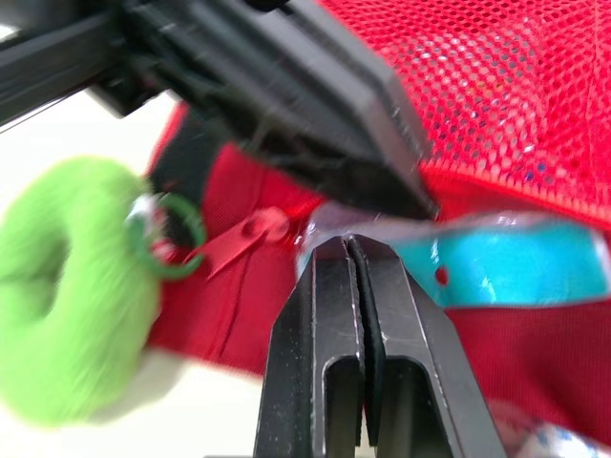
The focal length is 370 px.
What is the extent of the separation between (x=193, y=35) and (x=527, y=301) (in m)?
0.097

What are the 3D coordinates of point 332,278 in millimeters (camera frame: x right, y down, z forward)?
(5, 9, 71)

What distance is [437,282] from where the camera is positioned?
3.75 inches

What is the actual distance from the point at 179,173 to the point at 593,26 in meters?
0.148

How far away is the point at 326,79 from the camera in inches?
2.83

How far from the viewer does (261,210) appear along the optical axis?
124 mm

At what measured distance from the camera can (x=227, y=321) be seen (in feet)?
0.353

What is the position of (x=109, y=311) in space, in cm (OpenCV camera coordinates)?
(-5.3, 2.2, 9.8)

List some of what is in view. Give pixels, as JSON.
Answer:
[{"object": "crinkly clear-and-blue packet", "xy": [496, 262]}]

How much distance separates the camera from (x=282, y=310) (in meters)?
0.067

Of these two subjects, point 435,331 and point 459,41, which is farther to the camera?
point 459,41

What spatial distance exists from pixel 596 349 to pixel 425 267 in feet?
0.132

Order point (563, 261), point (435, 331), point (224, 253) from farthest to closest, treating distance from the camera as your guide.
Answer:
point (224, 253), point (563, 261), point (435, 331)

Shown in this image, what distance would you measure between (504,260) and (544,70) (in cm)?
6.2

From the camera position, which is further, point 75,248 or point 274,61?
point 75,248

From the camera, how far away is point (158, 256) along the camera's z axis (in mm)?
109

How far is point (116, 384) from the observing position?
9.8 cm

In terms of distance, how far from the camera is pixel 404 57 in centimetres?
12.2
